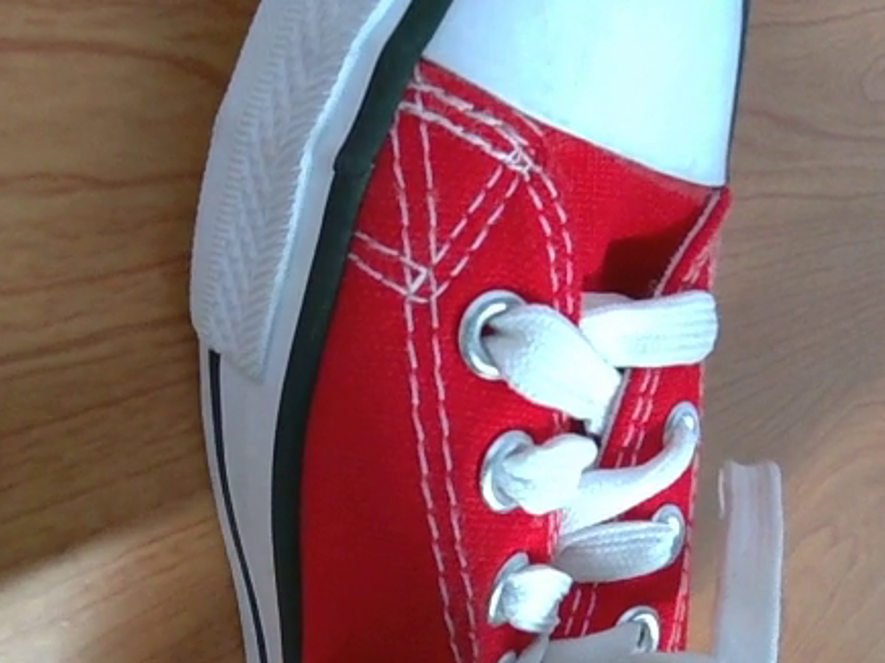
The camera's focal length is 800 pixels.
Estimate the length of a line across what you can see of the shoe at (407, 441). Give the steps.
Physical span ~ 7.2 cm
Edges: (211, 456), (697, 419)
Span in pixels = sqrt((697 - 211)**2 + (456 - 419)**2) = 487 px
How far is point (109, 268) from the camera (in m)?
0.10
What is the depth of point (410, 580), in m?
0.09
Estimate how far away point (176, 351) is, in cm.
11.1
